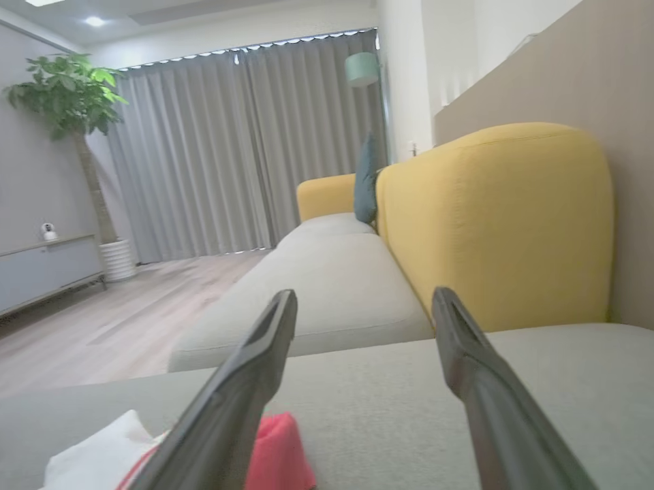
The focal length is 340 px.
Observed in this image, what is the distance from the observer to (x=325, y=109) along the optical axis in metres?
3.753

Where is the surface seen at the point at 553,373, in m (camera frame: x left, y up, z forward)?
(-0.256, -0.146, 0.345)

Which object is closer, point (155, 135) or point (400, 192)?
point (400, 192)

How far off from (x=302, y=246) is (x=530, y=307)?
1090mm

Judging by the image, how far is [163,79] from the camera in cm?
386.4

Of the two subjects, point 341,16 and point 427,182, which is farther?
point 341,16

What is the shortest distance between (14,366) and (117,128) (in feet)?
10.096

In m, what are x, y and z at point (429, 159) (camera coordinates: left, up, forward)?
(-0.220, 0.183, 0.718)

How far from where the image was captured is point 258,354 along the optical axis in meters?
0.084

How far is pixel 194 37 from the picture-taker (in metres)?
3.751

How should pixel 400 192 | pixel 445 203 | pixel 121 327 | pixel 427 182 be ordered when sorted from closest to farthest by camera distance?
pixel 445 203, pixel 427 182, pixel 400 192, pixel 121 327

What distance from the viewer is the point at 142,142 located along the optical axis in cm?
398.0

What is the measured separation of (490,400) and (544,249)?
587 millimetres

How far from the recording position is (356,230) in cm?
184.2

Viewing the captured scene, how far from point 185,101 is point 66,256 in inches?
81.42

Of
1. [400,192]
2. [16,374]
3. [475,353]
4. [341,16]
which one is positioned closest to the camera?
[475,353]

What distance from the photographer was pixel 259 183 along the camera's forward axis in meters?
3.912

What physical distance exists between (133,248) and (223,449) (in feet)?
15.306

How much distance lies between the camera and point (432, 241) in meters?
0.642

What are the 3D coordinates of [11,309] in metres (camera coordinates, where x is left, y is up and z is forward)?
(1.974, -0.409, 2.190)

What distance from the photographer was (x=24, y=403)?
514 mm

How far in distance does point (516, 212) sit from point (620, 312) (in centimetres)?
28.7

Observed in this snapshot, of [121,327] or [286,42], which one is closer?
[121,327]
